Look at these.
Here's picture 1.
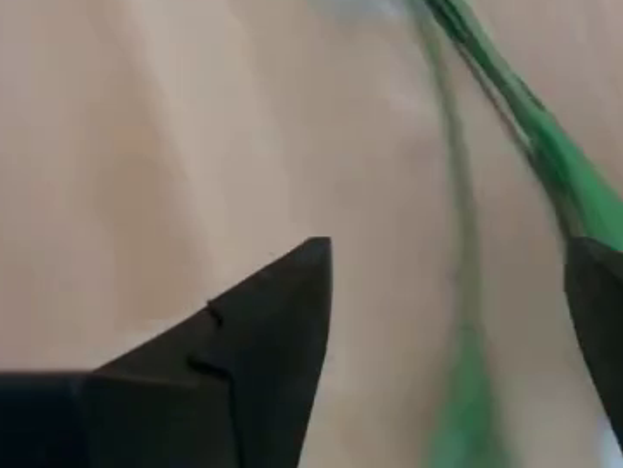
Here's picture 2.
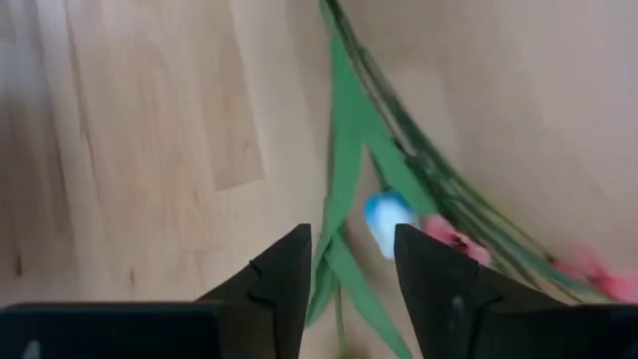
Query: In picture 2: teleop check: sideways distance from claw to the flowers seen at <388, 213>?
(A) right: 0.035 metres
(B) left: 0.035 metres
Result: A
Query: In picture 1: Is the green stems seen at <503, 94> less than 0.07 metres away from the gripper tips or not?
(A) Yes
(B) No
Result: B
